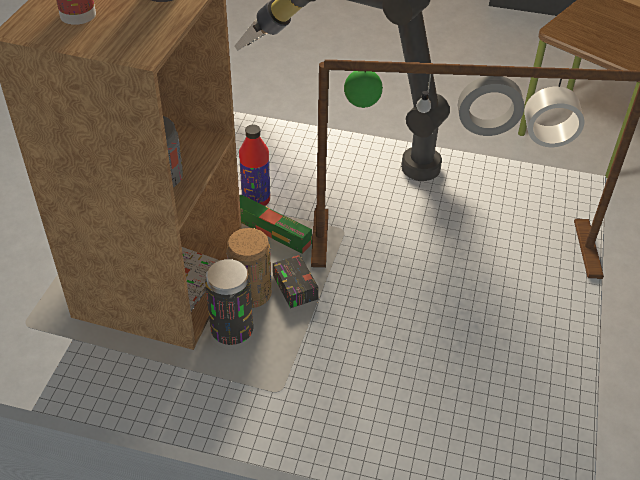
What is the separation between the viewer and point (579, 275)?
1685 millimetres

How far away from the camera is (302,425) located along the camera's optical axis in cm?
143.6

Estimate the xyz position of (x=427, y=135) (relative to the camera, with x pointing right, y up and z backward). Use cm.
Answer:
(22.3, 21.7, -177.8)

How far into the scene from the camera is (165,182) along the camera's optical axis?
1.253m

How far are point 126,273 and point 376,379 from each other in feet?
1.540

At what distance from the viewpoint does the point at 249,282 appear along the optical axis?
58.10 inches

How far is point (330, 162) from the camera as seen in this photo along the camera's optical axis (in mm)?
1910

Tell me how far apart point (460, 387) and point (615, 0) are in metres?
2.247

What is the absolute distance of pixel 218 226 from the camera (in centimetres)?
166.4

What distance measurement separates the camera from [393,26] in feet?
12.844

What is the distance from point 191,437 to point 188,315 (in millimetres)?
205

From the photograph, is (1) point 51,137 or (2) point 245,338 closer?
(1) point 51,137

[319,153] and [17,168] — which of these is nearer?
[319,153]

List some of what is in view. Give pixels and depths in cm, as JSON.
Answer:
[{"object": "bottle", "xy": [254, 166], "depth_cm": 172.0}]

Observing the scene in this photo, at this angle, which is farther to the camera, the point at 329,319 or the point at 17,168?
the point at 17,168

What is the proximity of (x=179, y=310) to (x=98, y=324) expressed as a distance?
0.661ft

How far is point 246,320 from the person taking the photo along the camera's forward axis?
151.5 cm

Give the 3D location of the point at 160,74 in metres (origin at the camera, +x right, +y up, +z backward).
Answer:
(-0.268, 0.278, -1.439)
